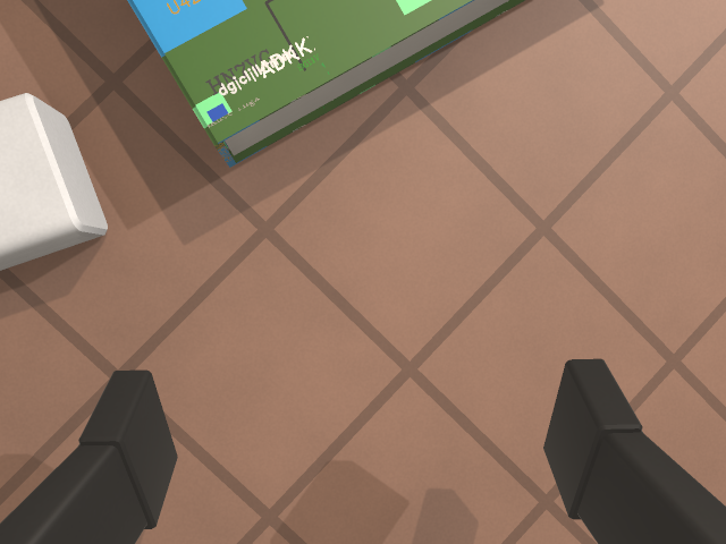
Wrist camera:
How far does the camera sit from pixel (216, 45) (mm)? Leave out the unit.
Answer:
116
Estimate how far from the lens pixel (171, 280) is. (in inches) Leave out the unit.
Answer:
5.6
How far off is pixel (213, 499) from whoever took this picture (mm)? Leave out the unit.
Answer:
143
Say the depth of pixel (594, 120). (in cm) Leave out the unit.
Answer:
15.4
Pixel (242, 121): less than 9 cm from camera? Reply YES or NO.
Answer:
NO
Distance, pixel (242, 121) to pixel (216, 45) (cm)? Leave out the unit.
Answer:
1.7
